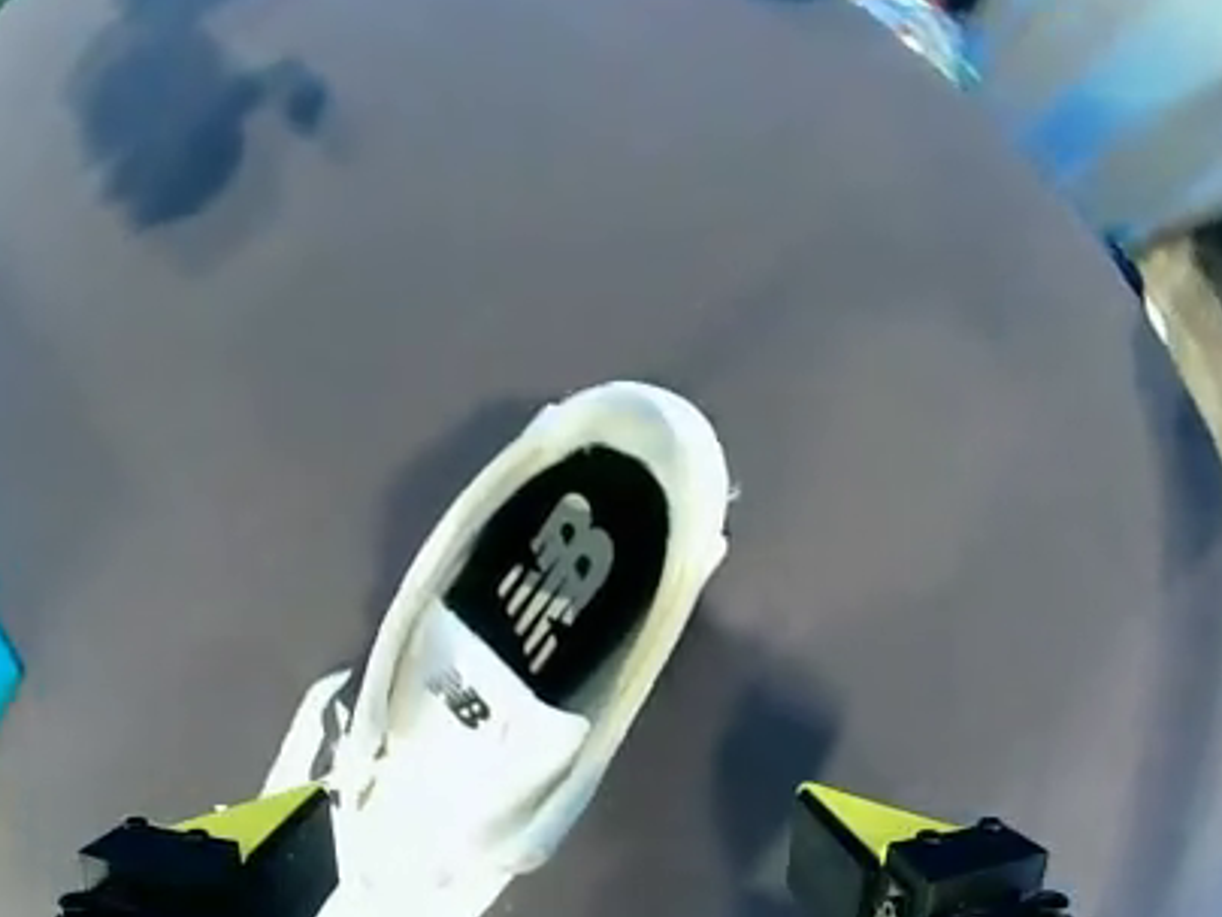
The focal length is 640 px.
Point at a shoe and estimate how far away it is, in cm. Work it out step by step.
Position in the image: (512, 688)
Edges: (383, 620), (599, 781)
Apparent size = √((599 - 383)² + (781 - 620)²) = 269 px
True size ≈ 7.5 cm
Depth = focal length · true size / apparent size = 640 · 7.5 / 269 = 17.8 cm
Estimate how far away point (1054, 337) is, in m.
0.260
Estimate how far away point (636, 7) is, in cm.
26.0
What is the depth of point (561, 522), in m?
0.222
